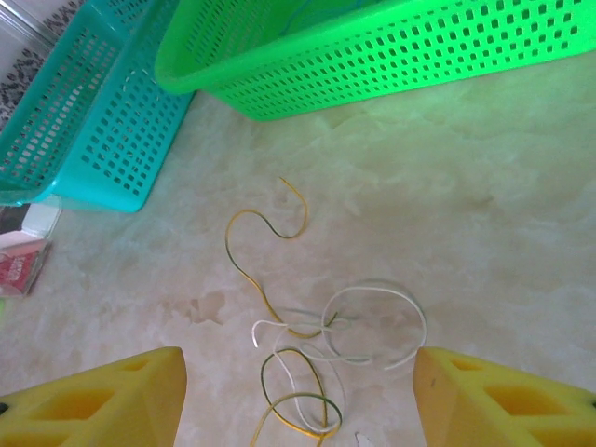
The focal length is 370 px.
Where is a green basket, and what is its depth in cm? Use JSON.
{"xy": [274, 58], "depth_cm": 23.4}
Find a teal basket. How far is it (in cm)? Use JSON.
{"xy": [88, 135], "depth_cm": 33.5}
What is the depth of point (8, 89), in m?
0.672
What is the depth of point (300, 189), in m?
0.304
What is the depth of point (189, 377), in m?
0.281
